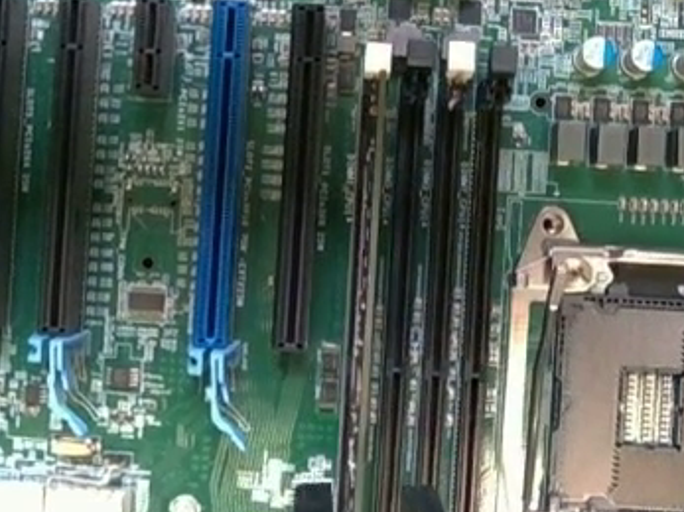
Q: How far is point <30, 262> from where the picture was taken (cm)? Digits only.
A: 20.8
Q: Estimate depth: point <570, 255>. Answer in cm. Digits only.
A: 20.7
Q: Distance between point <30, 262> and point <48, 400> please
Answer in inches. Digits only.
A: 1.5
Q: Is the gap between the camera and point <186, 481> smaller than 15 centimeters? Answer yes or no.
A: No
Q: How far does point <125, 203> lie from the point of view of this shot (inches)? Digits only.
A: 8.2
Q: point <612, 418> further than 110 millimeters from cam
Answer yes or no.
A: Yes
